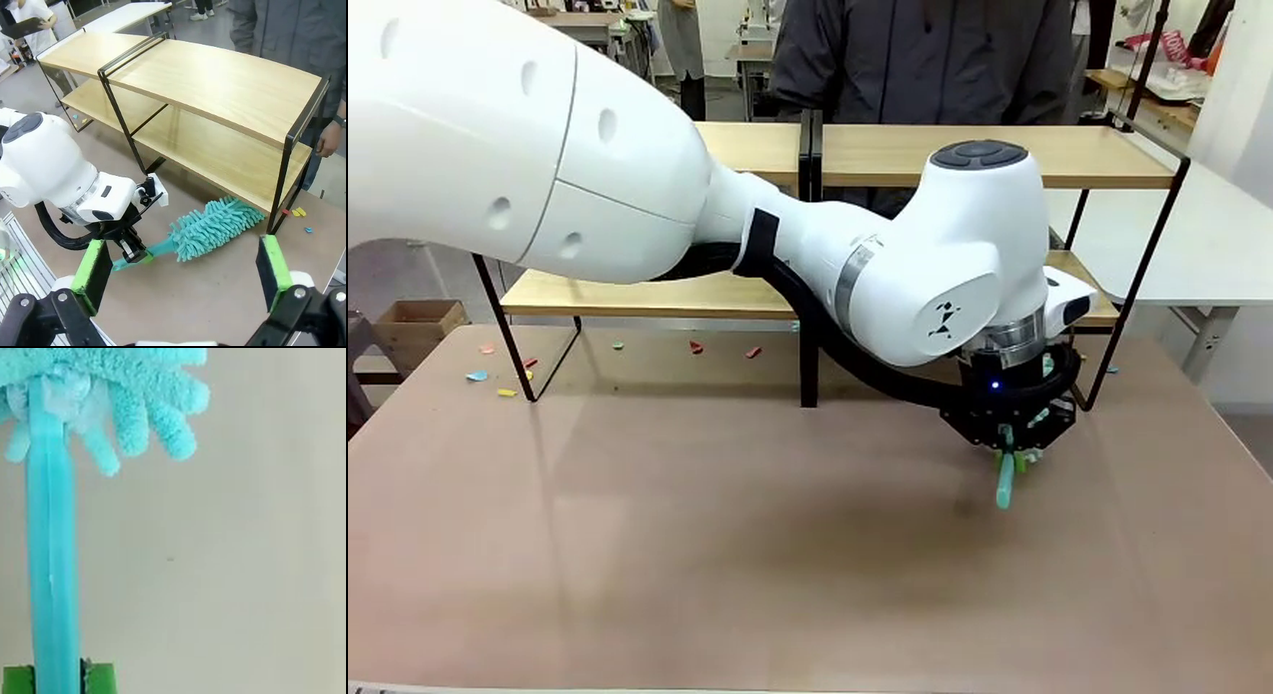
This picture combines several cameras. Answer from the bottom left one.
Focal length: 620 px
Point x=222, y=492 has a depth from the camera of 261 mm.
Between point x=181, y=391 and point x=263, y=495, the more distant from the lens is point x=263, y=495.
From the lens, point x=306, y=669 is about 308 mm away.
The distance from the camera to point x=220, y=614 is 275 mm.
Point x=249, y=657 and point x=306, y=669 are 39 mm apart.
